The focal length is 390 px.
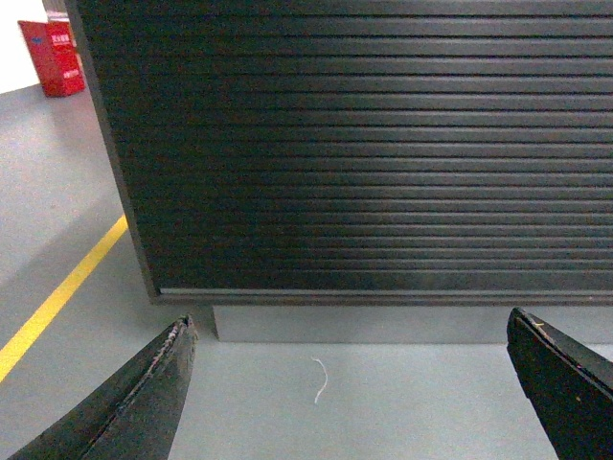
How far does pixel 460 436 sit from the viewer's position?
0.64m

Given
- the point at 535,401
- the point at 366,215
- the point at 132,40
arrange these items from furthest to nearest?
1. the point at 366,215
2. the point at 132,40
3. the point at 535,401

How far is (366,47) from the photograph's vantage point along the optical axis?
0.49 metres

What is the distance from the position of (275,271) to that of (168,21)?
1.294ft

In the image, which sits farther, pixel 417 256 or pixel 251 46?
pixel 417 256

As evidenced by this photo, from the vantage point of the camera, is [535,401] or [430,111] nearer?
[535,401]

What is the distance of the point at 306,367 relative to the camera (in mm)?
750

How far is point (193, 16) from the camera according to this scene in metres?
0.47

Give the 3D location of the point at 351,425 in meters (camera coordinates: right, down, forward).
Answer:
(0.062, 0.322, 0.657)

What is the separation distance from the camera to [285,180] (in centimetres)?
58.1

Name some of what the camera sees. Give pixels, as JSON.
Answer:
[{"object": "grey floor", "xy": [57, 182]}]

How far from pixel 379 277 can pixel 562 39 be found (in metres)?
0.42

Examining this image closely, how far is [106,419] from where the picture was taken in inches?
2.63

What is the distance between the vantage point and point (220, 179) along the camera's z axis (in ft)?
1.90

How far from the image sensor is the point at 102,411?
2.69 inches

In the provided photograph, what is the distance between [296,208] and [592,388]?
543mm

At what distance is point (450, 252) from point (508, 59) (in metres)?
0.29

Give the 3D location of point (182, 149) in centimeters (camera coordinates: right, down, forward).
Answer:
(-19.3, -12.8, 55.9)
